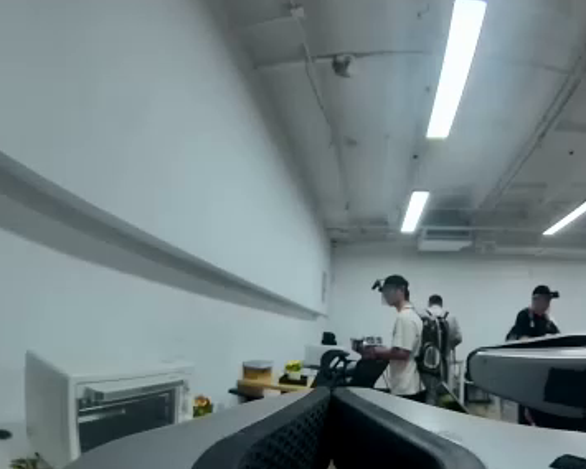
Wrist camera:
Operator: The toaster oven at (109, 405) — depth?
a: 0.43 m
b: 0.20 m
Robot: a: 0.43 m
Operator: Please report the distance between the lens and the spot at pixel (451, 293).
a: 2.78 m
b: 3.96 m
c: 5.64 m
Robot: b: 3.96 m
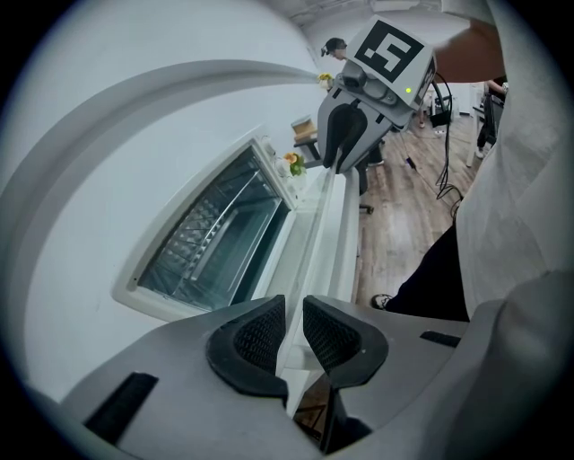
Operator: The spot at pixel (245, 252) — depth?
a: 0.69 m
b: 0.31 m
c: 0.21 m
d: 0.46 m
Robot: b: 0.31 m
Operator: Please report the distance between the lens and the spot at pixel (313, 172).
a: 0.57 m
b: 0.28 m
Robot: a: 0.57 m
